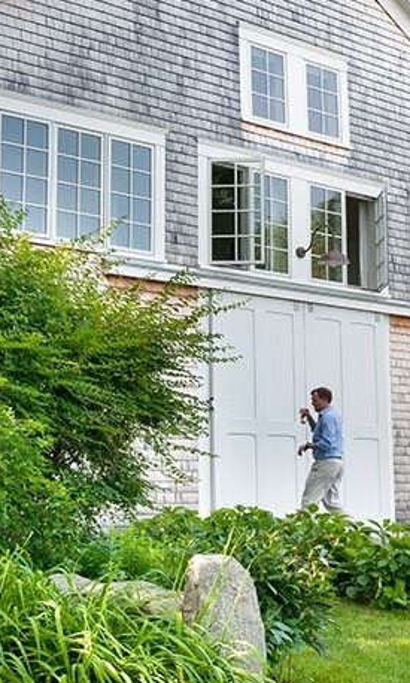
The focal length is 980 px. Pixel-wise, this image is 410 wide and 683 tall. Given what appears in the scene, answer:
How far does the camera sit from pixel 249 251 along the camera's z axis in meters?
10.9

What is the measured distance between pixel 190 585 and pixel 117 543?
130 cm

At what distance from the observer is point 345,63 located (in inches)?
492

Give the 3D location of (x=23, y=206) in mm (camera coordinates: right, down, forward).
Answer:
(-1758, -1304, 9489)

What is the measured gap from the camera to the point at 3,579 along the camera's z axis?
147 inches

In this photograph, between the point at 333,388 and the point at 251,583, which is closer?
the point at 251,583

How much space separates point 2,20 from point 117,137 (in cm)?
161

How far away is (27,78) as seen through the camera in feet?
31.8

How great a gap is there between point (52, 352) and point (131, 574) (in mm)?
1557

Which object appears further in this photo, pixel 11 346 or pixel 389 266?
pixel 389 266

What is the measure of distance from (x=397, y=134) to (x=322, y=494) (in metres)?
5.62

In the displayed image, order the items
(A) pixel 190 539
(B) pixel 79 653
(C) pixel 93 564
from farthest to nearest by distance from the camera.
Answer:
(A) pixel 190 539 > (C) pixel 93 564 > (B) pixel 79 653

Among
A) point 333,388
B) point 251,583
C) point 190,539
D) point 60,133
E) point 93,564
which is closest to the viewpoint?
point 251,583

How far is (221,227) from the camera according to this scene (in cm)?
1097

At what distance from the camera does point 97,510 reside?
19.4 ft

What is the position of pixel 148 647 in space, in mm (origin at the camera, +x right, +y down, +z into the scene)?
(-204, 1101, 3498)

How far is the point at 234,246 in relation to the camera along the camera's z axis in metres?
10.9

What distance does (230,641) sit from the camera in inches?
147

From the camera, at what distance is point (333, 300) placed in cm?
1182

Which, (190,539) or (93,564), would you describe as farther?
(190,539)

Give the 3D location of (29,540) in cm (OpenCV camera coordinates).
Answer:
(-83, 94, 461)

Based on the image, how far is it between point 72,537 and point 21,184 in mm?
5456

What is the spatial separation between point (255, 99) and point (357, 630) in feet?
23.5
